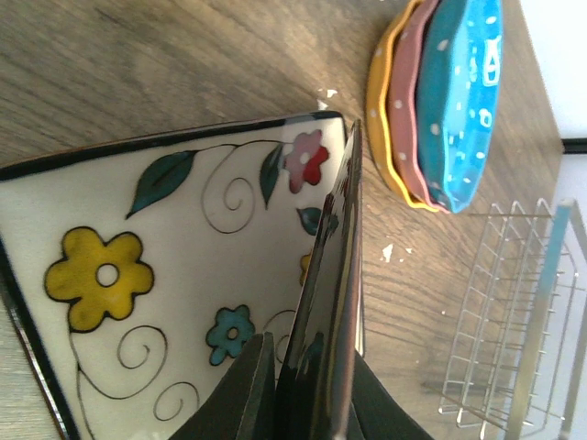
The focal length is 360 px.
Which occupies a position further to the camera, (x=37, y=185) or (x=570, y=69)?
(x=570, y=69)

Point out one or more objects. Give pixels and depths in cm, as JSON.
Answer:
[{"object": "yellow-orange plate", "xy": [381, 102], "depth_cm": 28.0}, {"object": "pink plate", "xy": [413, 110], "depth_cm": 26.4}, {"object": "bottom square plate", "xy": [138, 276], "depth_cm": 17.9}]

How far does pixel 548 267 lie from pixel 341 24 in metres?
0.335

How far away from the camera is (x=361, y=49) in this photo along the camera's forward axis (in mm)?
293

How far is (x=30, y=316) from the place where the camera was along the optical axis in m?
0.142

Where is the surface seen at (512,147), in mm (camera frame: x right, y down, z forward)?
(354, -125, 586)

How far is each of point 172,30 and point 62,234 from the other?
4.57 inches

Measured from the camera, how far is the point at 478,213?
51.4 cm

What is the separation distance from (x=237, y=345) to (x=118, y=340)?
0.074m

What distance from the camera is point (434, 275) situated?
17.28 inches

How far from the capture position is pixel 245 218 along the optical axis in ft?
0.719

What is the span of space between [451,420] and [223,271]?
50.9 cm

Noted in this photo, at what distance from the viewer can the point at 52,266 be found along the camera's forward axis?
14.7cm

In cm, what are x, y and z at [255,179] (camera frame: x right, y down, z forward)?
(-2.5, -2.7, 21.9)

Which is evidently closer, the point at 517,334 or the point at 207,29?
the point at 207,29

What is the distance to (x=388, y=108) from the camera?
283 millimetres

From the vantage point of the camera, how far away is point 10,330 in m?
0.155

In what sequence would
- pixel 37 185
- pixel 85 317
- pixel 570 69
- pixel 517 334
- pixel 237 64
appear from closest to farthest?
pixel 37 185, pixel 85 317, pixel 237 64, pixel 570 69, pixel 517 334
